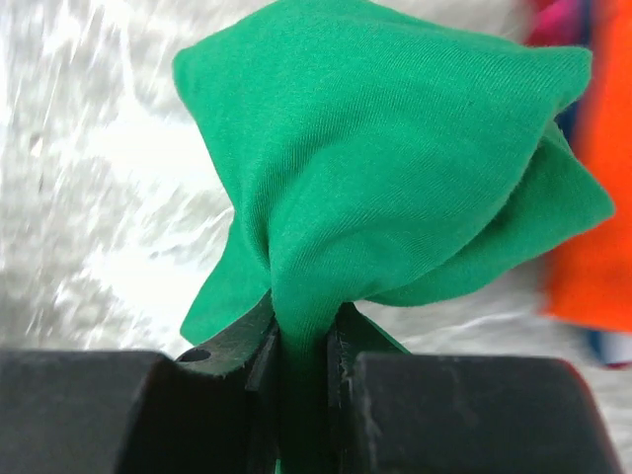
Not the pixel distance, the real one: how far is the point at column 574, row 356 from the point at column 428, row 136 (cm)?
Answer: Straight line: 28.7 cm.
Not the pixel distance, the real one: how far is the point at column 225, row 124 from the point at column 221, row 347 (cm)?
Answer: Straight line: 8.8 cm.
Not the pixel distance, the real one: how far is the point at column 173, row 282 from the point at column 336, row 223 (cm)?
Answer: Straight line: 24.9 cm.
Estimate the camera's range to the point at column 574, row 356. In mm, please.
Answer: Its depth is about 300 mm.
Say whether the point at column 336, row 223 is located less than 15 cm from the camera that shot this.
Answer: Yes
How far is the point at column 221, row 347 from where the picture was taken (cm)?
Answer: Maybe 7.9 cm.
